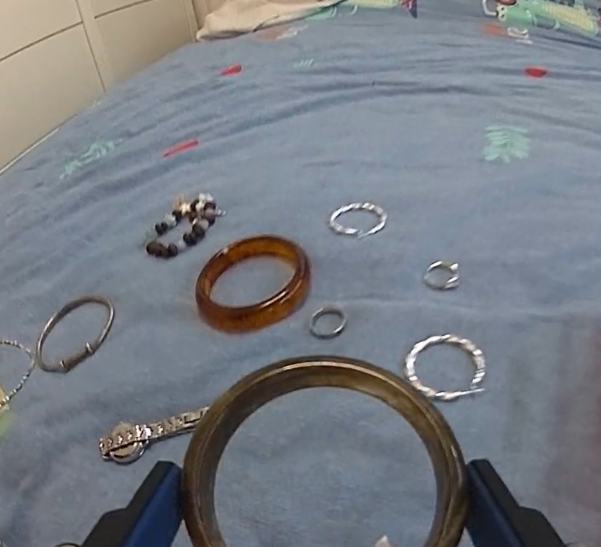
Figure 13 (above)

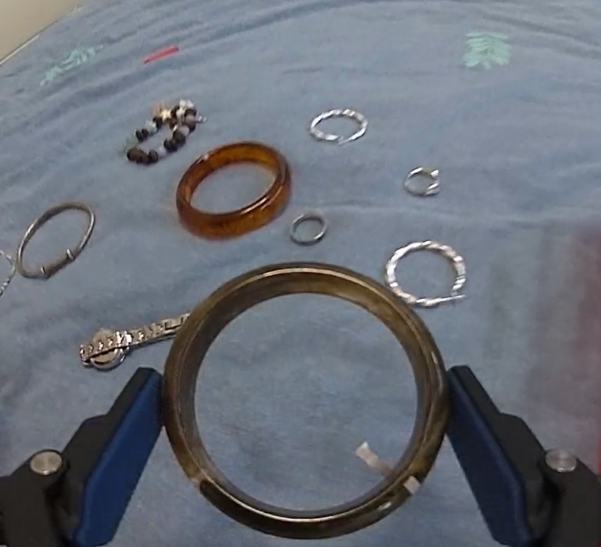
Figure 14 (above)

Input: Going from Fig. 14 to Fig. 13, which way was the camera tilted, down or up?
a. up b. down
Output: a
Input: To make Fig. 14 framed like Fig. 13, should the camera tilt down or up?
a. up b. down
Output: a
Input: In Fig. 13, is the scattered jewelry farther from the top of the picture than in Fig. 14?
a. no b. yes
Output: b
